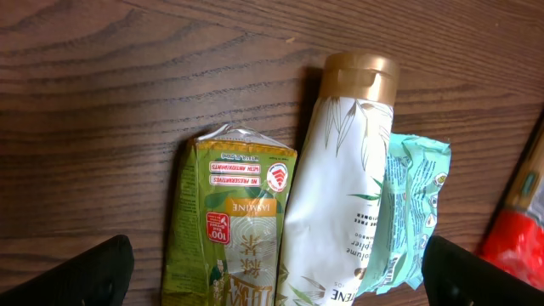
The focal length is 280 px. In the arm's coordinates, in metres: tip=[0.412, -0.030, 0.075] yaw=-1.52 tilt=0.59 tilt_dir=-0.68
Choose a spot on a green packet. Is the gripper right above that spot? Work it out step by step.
Green packet: pixel (236, 167)
Where the gripper would land: (236, 222)
Gap right in the picture ≈ -0.001 m
Gap up in the picture ≈ 0.026 m
Picture right, in the arm's axes = (cos(yaw), sin(yaw)) = (cos(-1.52), sin(-1.52)) = (0.051, -0.999)
Picture up, in the arm's axes = (-sin(yaw), cos(yaw)) = (0.999, 0.051)
Move = gap right × picture right + gap up × picture up = -0.001 × (0.051, -0.999) + 0.026 × (0.999, 0.051) = (0.026, 0.002) m
Target = tip + move = (0.412, -0.030) + (0.026, 0.002) = (0.438, -0.028) m
Length of the move = √(0.026² + 0.002²) = 0.026 m
Lined up (within 0.02 m)? 0.026 ≥ 0.02, so no
